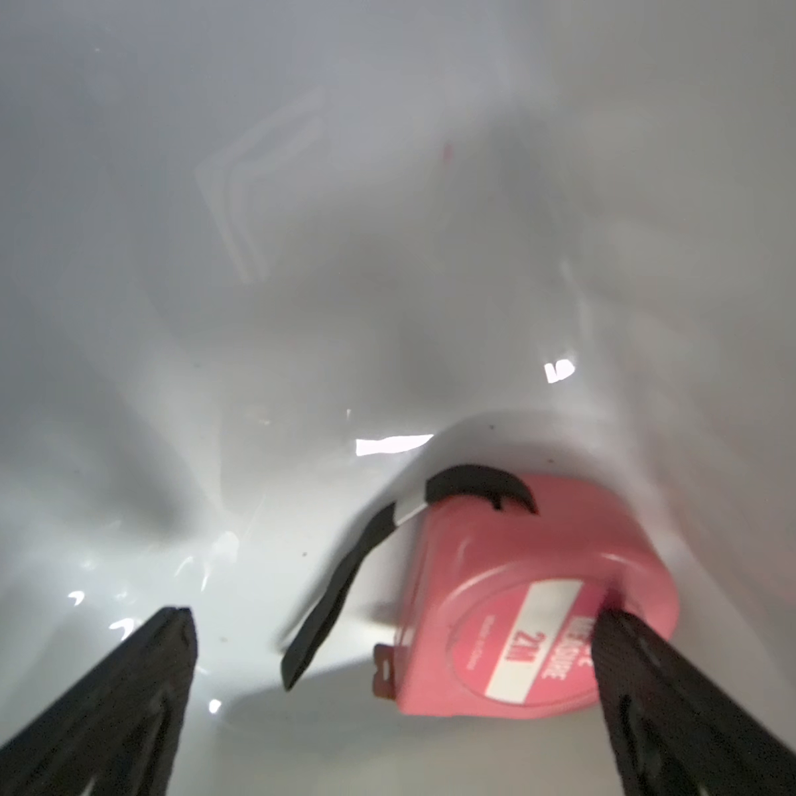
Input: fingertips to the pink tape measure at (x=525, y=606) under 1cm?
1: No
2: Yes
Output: 1
